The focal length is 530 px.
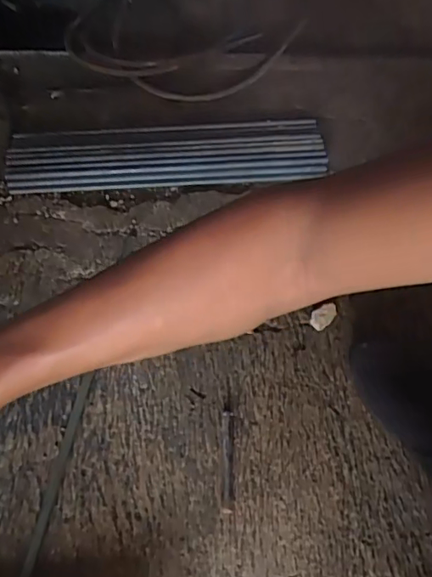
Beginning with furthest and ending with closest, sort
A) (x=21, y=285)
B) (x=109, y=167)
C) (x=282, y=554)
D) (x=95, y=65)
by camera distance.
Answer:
(x=95, y=65) → (x=109, y=167) → (x=21, y=285) → (x=282, y=554)

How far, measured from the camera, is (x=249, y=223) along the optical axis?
31.8 centimetres

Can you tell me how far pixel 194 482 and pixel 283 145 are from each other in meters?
0.555

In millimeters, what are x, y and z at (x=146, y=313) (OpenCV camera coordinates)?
(-44, 16, 336)

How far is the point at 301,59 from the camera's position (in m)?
1.062

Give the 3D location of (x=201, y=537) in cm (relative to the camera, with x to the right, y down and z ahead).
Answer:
(-1.6, 27.1, 56.6)

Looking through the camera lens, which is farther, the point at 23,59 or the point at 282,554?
the point at 23,59

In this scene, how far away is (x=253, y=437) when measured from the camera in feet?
2.056

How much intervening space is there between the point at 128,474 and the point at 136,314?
0.334 m

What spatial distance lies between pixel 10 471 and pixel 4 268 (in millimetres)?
290

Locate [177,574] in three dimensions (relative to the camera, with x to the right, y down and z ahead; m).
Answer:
(-0.040, 0.301, 0.547)

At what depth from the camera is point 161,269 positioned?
0.327 meters

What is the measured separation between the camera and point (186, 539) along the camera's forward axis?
564 mm

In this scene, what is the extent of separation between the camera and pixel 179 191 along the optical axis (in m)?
0.859

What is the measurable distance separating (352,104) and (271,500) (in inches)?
29.16

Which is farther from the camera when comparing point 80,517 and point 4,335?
point 80,517

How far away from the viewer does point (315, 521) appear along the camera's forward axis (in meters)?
0.579

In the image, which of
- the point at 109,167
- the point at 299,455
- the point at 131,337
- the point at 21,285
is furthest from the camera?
the point at 109,167

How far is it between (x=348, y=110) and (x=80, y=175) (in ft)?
1.658

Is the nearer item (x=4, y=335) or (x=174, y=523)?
(x=4, y=335)

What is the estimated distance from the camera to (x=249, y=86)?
1006 millimetres

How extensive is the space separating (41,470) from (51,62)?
775 millimetres

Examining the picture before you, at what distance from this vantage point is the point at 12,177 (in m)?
0.848
